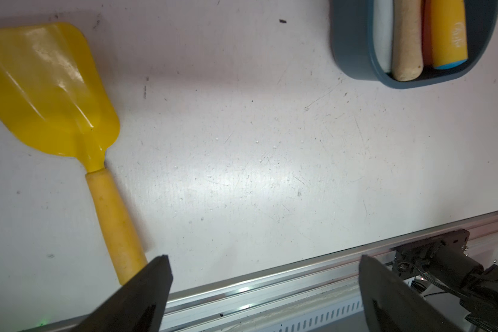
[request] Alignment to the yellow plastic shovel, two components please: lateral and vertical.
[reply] The move is 153 millimeters left and 69 millimeters up.
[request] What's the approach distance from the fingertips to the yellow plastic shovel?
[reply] About 81 millimeters.
